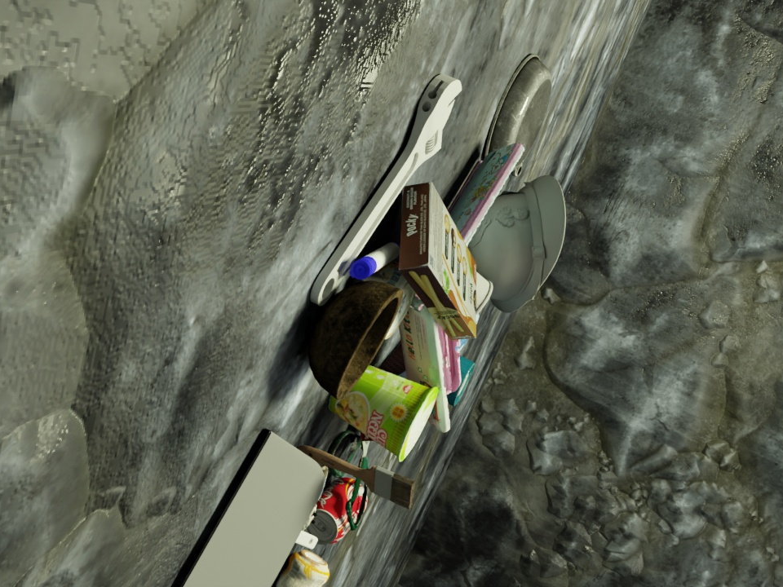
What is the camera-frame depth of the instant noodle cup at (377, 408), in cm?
90.2
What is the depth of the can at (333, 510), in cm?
105.7
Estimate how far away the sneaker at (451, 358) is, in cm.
113.1
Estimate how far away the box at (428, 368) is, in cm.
94.9
